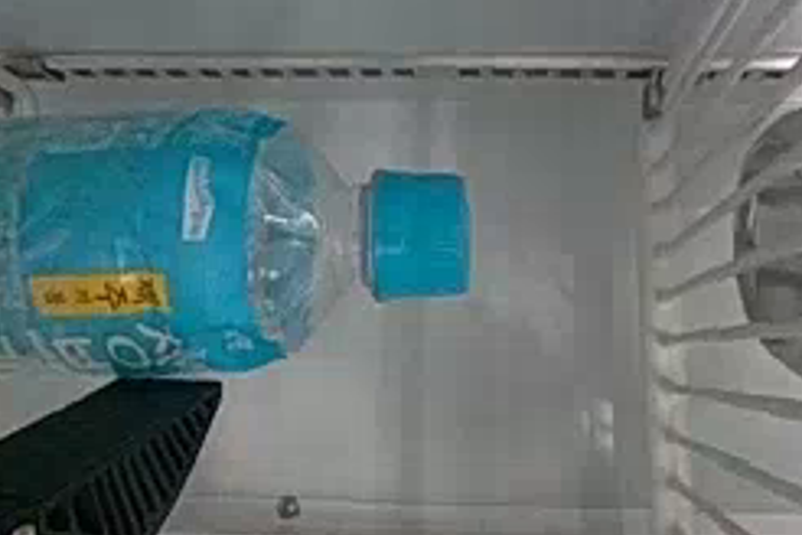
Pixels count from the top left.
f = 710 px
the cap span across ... 2 cm
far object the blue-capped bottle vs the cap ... the cap
